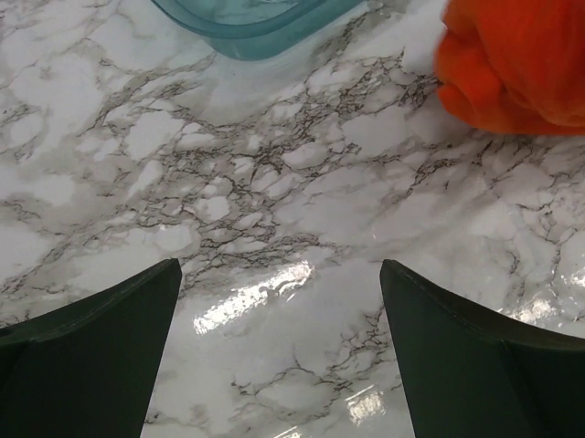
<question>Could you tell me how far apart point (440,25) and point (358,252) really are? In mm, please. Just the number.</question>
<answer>233</answer>
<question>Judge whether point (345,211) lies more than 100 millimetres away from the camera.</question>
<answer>Yes.</answer>
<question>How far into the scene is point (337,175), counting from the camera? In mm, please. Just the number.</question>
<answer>312</answer>
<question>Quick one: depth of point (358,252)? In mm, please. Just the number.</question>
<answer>297</answer>
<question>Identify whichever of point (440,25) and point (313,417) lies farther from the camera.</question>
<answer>point (440,25)</answer>
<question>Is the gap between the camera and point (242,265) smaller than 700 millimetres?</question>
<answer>Yes.</answer>
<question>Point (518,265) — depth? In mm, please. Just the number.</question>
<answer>287</answer>
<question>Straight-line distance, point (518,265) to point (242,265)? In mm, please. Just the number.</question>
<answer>225</answer>
